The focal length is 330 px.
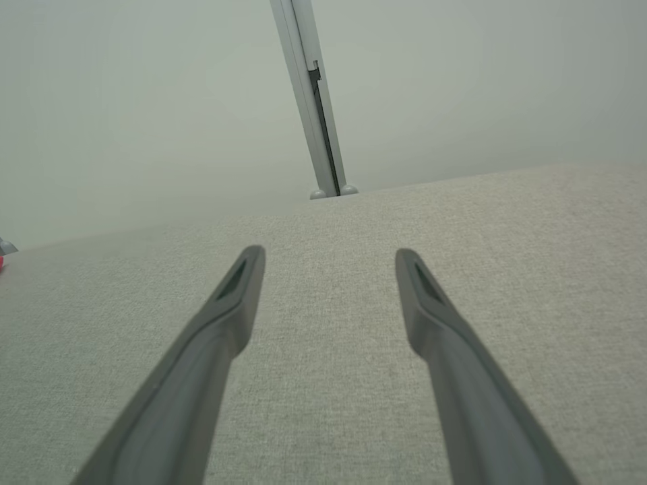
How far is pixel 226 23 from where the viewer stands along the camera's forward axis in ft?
1.878

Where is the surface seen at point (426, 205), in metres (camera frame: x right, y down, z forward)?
(0.114, -0.042, 0.362)

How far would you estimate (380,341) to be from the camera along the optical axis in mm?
222

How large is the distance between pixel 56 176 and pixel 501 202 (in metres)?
0.966

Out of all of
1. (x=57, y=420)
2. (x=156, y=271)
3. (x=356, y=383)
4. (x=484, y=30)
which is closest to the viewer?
(x=356, y=383)

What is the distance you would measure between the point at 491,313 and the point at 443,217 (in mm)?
132

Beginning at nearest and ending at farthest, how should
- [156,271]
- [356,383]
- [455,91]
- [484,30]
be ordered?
[356,383]
[156,271]
[484,30]
[455,91]

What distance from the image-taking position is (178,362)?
67 millimetres

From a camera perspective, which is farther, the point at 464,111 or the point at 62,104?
the point at 62,104

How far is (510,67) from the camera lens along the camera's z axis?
0.546 m

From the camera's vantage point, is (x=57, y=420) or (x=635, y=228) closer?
(x=57, y=420)

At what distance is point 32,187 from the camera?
83.4 cm

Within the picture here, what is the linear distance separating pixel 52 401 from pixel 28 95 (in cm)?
75.9

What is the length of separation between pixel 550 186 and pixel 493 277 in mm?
176

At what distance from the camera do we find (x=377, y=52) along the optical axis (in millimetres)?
568

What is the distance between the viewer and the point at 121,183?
2.597ft

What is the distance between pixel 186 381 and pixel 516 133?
70.8cm

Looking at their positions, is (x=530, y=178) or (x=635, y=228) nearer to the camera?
(x=635, y=228)

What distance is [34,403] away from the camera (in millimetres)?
247

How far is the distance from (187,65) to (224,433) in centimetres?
65.0

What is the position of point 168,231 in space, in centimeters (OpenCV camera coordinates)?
(-21.2, -1.6, 45.7)

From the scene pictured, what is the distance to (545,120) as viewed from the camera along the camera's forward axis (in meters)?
0.585

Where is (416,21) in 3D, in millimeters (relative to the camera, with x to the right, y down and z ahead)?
(153, -368, 531)
